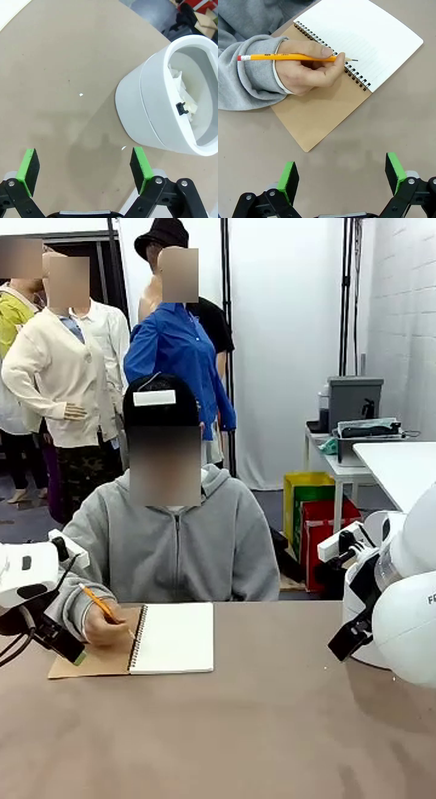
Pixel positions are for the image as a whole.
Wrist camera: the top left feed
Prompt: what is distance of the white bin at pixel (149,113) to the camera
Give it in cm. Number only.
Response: 17.9

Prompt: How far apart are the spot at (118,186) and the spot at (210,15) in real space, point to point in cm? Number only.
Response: 179.2

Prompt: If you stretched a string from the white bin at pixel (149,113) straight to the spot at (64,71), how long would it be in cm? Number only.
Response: 14.8

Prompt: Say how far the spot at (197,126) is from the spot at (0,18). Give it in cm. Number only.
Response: 38.5

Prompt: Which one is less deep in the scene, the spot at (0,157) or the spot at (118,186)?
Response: spot at (0,157)

